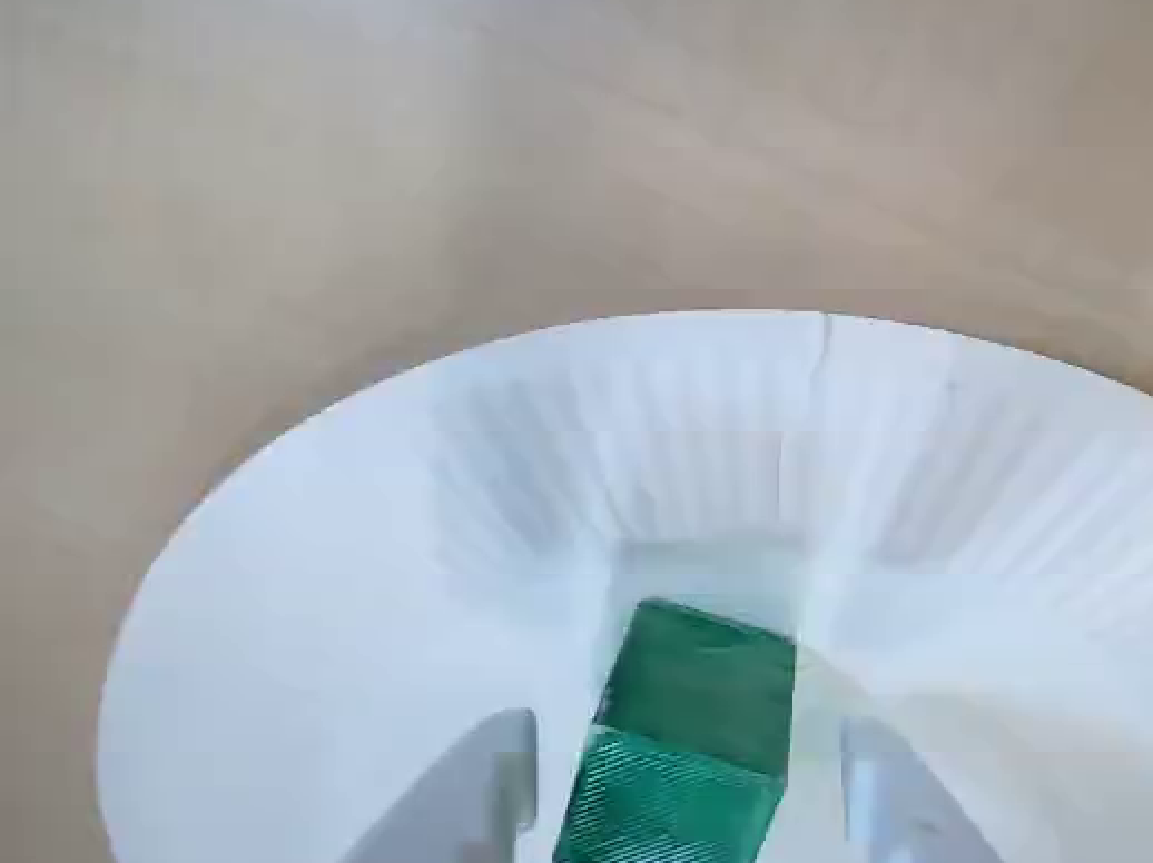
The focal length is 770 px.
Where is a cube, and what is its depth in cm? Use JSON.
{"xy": [680, 748], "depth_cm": 8.7}
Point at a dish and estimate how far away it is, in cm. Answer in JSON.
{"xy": [1069, 539], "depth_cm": 9.3}
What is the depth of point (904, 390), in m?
0.087
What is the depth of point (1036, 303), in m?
0.085
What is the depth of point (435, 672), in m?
0.115
